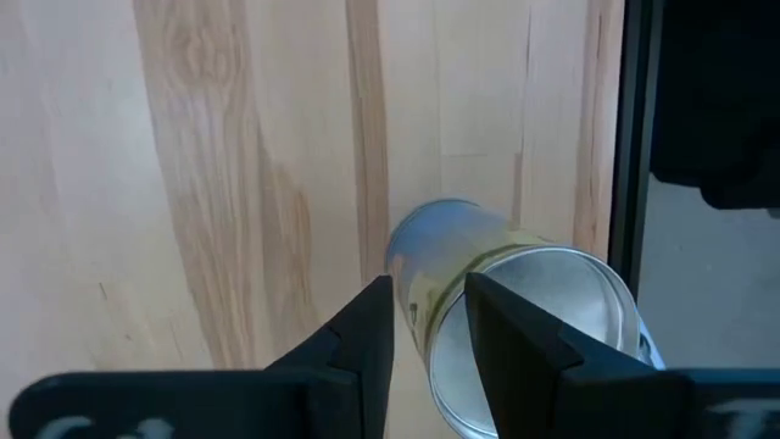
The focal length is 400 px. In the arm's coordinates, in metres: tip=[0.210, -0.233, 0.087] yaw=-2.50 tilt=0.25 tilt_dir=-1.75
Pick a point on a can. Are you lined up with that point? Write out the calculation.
Can: pixel (453, 239)
Going straight down, the gripper lands at: (380, 229)
Offset right in the picture ≈ 0.018 m
Offset up in the picture ≈ 0.007 m (measured in the arm's xy plane; from this camera angle, the point appears below the landing spot)
Picture right, in the arm's axes = (cos(yaw), sin(yaw)) = (cos(-2.50), sin(-2.50)) = (-0.801, -0.598)
Picture up, in the arm's axes = (-sin(yaw), cos(yaw)) = (0.598, -0.801)
Move = offset right × picture right + offset up × picture up = 0.018 × (-0.801, -0.598) + 0.007 × (0.598, -0.801) = (-0.010, -0.016) m
Target = tip + move = (0.210, -0.233) + (-0.010, -0.016) = (0.200, -0.249) m
Distance to move = √((-0.010)² + (-0.016)²) = 0.019 m
Lined up (within 0.02 m)? 0.019 < 0.02, so yes
